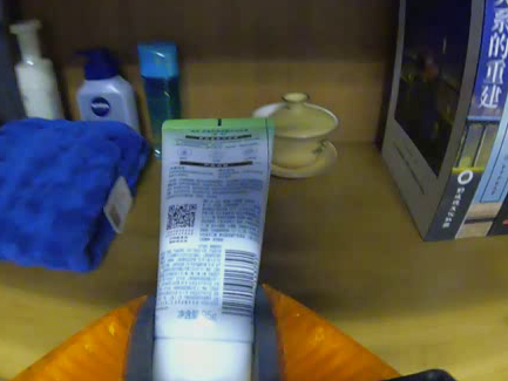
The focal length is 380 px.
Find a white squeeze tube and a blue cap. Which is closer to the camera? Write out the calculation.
White squeeze tube: at (211, 228), depth ≈ 12.9 cm
Blue cap: at (99, 66), depth ≈ 40.7 cm
Compare the depths: 12.9 < 40.7
Closer to the camera: white squeeze tube
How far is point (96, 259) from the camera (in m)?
0.281
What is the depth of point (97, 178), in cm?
31.3
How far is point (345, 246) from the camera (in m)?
0.281
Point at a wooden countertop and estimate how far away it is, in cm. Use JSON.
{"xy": [381, 281], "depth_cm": 24.0}
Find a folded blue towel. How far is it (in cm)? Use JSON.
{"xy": [41, 191], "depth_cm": 29.5}
